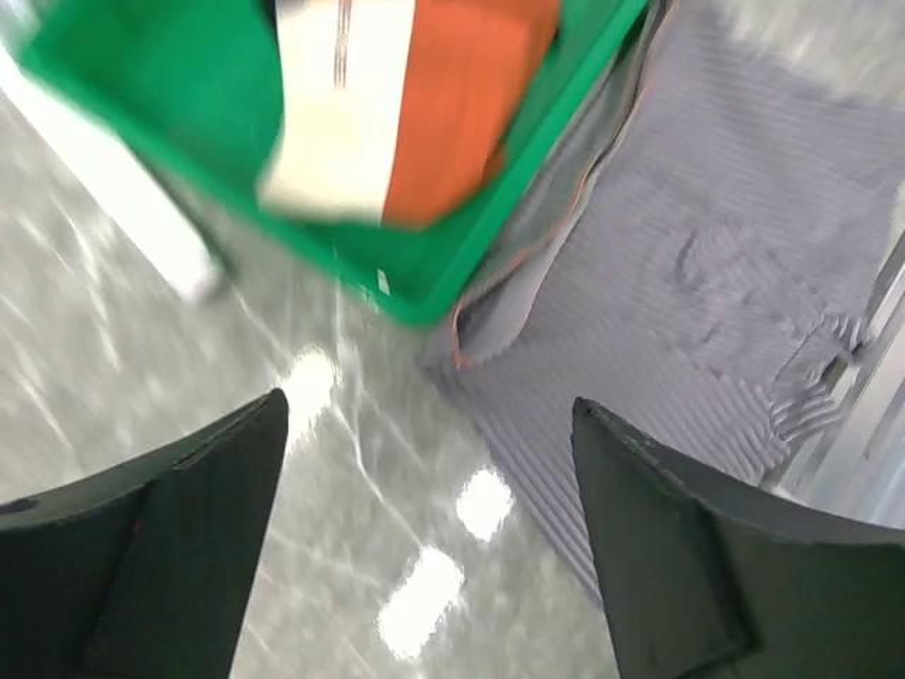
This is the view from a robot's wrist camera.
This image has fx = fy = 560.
[request] The green tray at <465, 269> - right of the hand or not? (yes/no)
[reply] yes
[request] Please tell me the depth of the green tray at <465, 269> as seen from the camera. No need to be exact. Spell it out.
[reply] eleven inches
